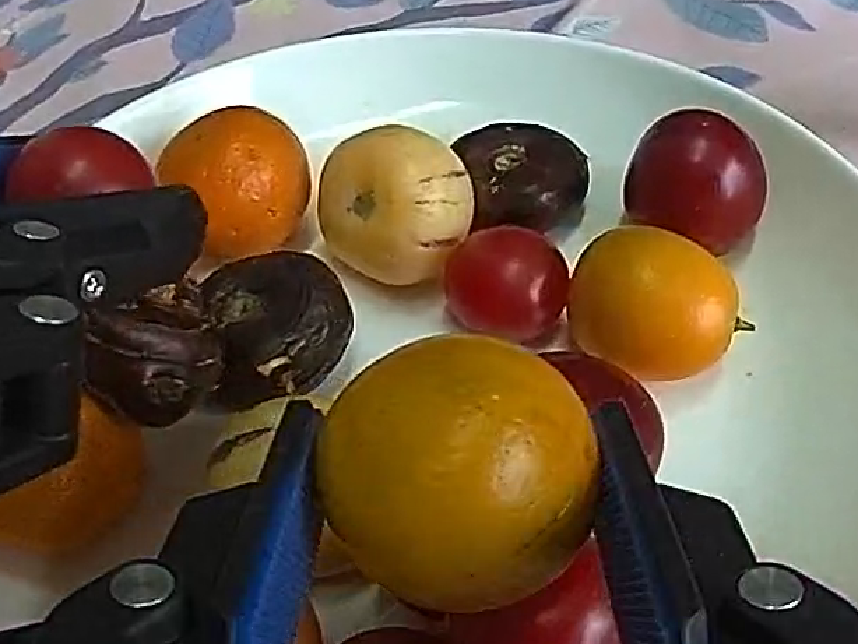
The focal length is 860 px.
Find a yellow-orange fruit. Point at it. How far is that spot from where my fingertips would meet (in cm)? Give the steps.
Where the fingertips would meet: at (467, 445), depth ≈ 12.9 cm
Yellow-orange fruit: at (457, 475), depth ≈ 10.0 cm
Ahead = object depth - fingertip depth = 10.0 - 12.9 = -2.9 cm
Right of the fingertips ≈ -0.1 cm
Down from the fingertips ≈ -0.5 cm
Straight-line distance = sqrt(ahead^2 + right^2 + down^2) = sqrt((-2.9)^2 + (-0.1)^2 + (-0.5)^2) = 2.9 cm
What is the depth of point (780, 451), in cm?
18.4
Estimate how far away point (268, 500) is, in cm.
9.4
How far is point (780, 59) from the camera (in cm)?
32.1
